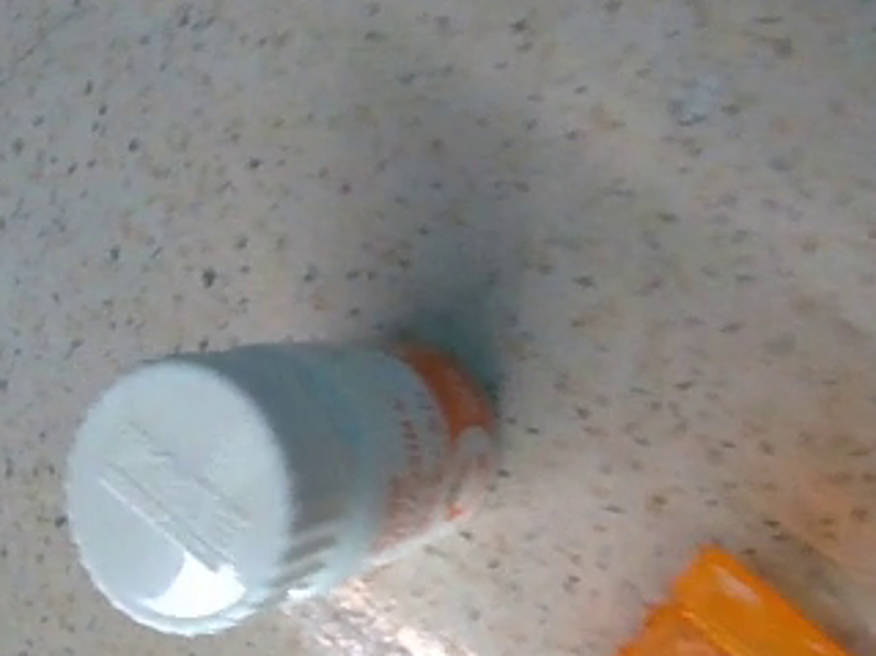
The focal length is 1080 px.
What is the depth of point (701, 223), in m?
0.211
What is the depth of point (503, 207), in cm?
22.6
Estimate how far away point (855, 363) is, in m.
0.201
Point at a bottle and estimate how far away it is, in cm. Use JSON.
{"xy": [256, 476], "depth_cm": 15.2}
